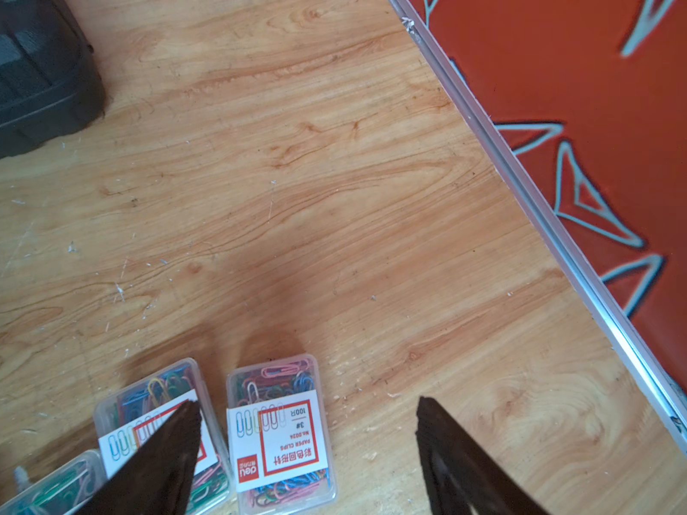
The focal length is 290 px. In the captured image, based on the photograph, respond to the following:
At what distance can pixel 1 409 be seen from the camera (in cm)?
14.2

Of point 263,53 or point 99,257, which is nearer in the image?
point 99,257

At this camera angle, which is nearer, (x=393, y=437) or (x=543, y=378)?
(x=393, y=437)

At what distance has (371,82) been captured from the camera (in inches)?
10.55

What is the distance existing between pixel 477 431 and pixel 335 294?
4.90 inches

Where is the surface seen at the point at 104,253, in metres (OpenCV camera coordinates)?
(-0.160, -0.002, 0.175)

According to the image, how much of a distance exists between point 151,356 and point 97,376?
3.1 cm

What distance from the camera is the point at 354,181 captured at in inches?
9.25

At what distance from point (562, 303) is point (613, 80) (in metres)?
0.18

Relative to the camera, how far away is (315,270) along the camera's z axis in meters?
0.21

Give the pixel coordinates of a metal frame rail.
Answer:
(553, 224)

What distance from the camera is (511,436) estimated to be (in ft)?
0.68

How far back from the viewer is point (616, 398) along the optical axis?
23.5 cm

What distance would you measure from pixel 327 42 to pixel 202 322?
258mm

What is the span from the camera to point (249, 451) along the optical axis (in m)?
0.14

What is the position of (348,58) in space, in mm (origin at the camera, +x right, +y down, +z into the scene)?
(3, -175, 270)

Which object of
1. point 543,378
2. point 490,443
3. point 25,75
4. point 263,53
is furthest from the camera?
point 263,53

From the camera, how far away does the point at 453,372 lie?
0.692 ft
